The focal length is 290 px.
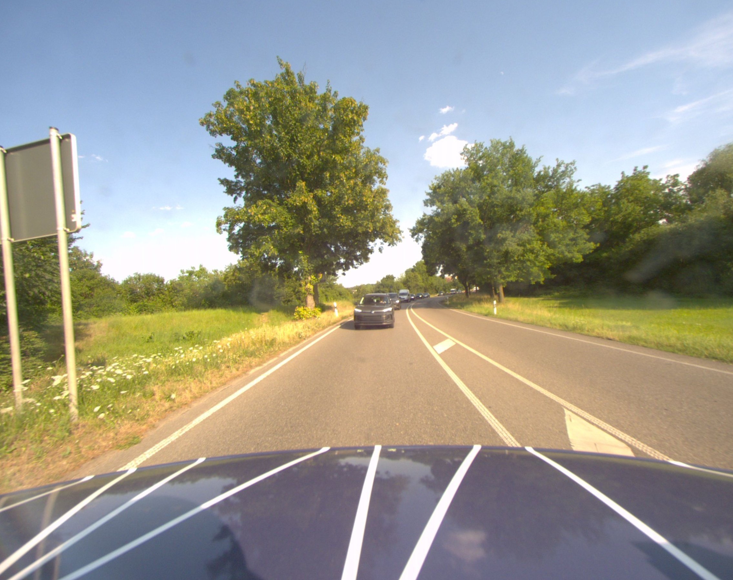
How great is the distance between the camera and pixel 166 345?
10439 mm

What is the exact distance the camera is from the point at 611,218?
41.7 meters

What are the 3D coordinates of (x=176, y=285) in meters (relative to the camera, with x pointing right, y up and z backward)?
(-17.75, 0.38, -28.21)

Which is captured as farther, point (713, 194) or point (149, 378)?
point (713, 194)

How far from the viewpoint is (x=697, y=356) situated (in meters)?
6.40

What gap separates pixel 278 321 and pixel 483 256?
21.6m

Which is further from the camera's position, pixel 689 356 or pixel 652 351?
pixel 652 351

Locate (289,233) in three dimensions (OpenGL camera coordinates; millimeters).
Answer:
(-3847, 2822, -15090)

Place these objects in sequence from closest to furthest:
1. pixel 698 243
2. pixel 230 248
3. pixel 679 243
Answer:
pixel 230 248, pixel 698 243, pixel 679 243

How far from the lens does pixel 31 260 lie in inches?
273

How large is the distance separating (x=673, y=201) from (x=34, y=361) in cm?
6234

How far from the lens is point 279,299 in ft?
123

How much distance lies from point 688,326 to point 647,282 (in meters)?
26.9

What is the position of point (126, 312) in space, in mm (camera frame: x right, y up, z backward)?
(-17756, -1724, -22409)

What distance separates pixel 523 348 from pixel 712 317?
645 inches

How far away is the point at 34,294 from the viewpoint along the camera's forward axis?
7.09 meters

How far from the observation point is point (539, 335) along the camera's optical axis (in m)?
10.6

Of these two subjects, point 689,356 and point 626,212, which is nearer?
point 689,356

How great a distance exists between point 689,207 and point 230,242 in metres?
52.5

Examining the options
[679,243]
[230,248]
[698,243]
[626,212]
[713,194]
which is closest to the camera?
[230,248]

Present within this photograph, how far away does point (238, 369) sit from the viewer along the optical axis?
6.82m

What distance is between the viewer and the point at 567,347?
815 cm

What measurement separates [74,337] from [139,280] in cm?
1731
